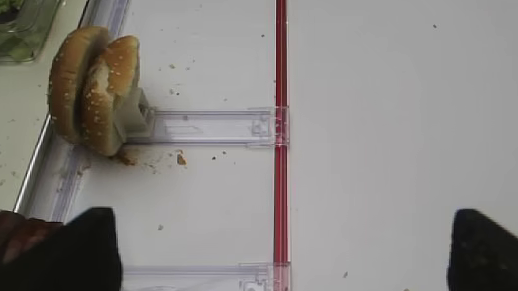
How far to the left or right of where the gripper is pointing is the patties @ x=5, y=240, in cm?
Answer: left by 15.7 cm
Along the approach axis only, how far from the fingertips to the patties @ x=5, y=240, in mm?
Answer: 131 mm
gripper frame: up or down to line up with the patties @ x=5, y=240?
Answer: down
